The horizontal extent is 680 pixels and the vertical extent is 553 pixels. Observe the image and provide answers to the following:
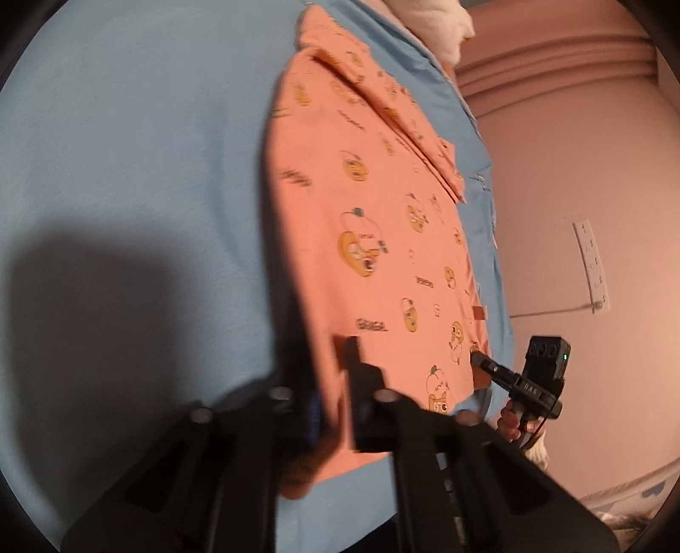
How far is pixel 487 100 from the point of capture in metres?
1.143

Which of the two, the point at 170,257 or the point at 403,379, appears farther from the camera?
the point at 403,379

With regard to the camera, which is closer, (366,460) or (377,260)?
(366,460)

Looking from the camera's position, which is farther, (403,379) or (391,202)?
(391,202)

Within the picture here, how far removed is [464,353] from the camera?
0.274m

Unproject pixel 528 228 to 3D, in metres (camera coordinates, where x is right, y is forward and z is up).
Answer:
(0.903, 1.002, 0.244)

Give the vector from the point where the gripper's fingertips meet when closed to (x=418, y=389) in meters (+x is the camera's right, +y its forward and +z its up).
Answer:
(0.058, 0.046, -0.047)

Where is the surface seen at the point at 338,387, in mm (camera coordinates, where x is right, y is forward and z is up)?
(-1, 106, -47)

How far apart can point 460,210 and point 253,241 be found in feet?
1.439

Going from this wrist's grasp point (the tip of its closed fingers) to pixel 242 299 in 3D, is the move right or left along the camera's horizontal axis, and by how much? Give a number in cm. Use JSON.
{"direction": "left", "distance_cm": 3.7}

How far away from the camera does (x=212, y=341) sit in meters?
0.081

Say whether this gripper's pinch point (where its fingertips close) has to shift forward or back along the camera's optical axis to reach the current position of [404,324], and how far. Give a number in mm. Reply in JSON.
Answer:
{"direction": "forward", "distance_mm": 49}

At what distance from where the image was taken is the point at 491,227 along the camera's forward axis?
26.66 inches

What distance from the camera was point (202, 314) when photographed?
80 millimetres

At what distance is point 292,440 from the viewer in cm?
7.0

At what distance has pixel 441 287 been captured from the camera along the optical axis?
0.250 meters

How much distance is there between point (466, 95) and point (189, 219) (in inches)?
68.09

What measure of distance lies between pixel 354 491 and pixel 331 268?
12.8 cm

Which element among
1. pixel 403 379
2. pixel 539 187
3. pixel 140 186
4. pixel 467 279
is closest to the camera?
pixel 140 186

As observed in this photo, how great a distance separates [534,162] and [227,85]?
152.1 cm

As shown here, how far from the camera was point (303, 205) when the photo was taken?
123mm

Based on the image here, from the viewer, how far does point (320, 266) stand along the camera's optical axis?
0.409 feet

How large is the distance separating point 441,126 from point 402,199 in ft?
1.401

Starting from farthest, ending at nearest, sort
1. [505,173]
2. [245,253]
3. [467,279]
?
[505,173]
[467,279]
[245,253]

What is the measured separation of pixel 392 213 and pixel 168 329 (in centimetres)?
18.0

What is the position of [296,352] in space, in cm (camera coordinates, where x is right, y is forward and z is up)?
(-1.9, 10.8, -3.1)

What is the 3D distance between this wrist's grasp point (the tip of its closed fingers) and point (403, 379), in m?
0.062
